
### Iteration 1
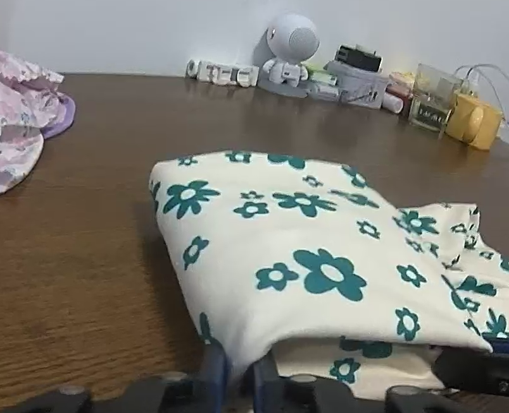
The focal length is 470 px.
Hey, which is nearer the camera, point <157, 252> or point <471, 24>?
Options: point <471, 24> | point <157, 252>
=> point <157, 252>
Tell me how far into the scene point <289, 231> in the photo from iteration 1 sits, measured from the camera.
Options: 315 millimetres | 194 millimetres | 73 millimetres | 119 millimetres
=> 194 millimetres

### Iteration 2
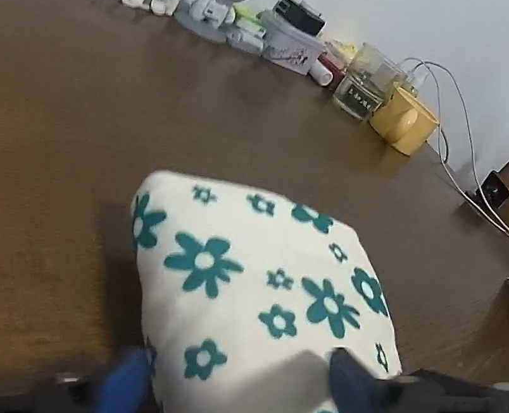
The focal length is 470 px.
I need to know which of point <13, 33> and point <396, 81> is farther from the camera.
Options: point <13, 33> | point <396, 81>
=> point <396, 81>

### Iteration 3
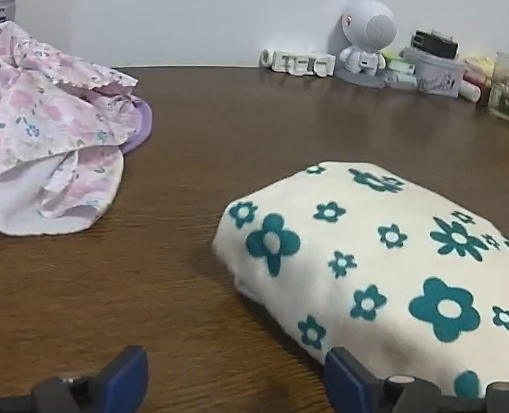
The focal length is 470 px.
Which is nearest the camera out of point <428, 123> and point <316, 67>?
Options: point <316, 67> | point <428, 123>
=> point <428, 123>
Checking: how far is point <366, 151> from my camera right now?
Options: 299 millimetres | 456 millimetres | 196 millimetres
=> 456 millimetres
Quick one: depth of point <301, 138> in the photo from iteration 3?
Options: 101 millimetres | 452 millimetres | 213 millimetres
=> 452 millimetres
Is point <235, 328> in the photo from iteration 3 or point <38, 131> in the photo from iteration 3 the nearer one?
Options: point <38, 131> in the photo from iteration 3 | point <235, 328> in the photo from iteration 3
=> point <235, 328> in the photo from iteration 3

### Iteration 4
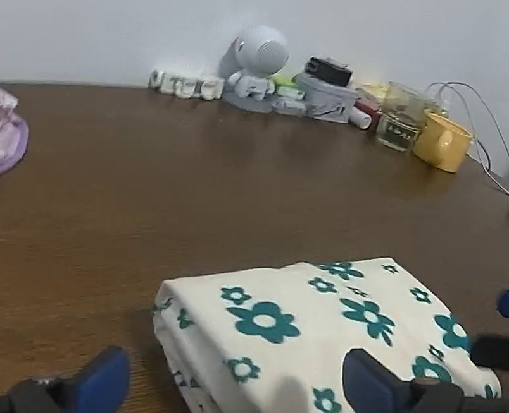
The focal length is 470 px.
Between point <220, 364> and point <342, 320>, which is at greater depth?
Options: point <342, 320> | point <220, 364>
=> point <342, 320>
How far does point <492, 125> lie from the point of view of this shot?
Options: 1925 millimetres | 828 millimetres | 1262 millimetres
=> 1262 millimetres
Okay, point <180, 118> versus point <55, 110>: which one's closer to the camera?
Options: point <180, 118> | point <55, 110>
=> point <55, 110>
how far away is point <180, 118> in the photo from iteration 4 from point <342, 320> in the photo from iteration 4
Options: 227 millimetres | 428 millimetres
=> 428 millimetres
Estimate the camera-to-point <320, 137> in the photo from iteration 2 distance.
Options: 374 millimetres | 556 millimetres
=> 556 millimetres
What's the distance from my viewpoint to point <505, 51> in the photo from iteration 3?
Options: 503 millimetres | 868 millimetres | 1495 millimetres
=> 868 millimetres
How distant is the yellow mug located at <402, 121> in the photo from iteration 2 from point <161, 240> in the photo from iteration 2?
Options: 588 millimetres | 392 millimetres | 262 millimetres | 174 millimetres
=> 588 millimetres
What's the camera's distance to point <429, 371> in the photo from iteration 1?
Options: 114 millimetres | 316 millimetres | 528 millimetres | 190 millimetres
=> 190 millimetres
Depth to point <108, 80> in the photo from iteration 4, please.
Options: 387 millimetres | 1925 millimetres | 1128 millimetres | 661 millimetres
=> 661 millimetres
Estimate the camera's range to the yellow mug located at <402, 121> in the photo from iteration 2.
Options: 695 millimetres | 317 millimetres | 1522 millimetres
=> 695 millimetres
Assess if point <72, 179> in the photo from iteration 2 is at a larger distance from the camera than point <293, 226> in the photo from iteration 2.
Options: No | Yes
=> Yes
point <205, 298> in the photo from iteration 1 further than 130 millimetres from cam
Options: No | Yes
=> Yes
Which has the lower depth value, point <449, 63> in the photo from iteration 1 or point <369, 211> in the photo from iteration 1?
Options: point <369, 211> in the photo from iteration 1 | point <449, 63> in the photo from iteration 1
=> point <369, 211> in the photo from iteration 1
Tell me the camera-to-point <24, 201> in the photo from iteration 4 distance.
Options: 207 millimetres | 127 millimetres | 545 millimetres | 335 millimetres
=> 335 millimetres
